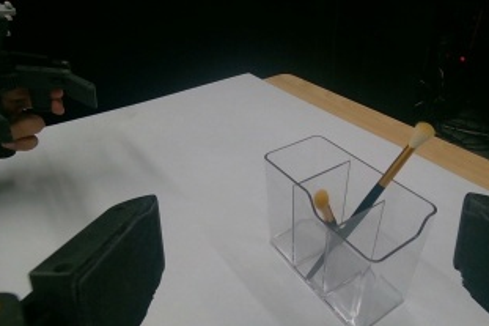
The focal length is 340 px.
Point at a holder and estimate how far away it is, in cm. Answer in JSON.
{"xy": [352, 259], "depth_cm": 22.5}
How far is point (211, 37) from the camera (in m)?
1.122
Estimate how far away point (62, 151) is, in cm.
48.4
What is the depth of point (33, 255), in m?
0.332
